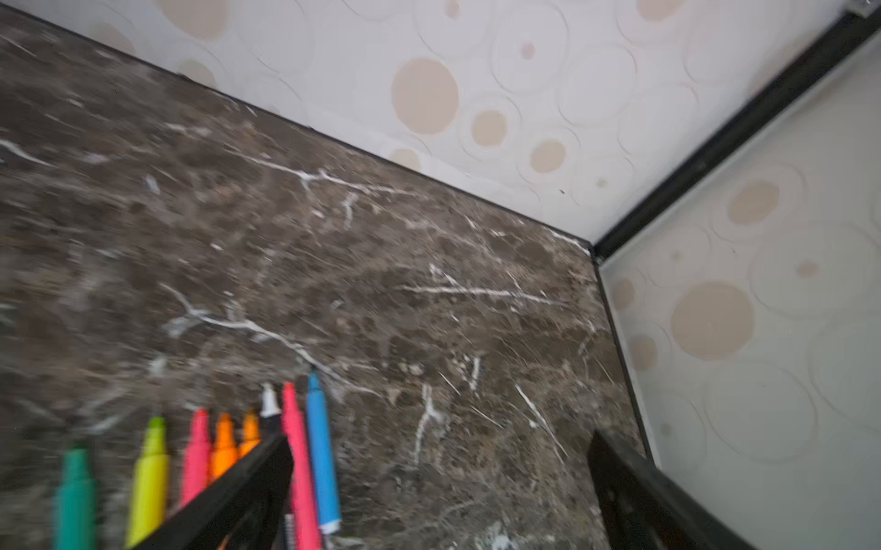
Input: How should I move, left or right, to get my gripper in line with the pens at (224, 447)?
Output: left
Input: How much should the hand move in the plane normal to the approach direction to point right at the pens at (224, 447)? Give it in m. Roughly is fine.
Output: left 0.16; down 0.12
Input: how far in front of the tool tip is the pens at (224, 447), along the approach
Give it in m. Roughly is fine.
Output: 0.09
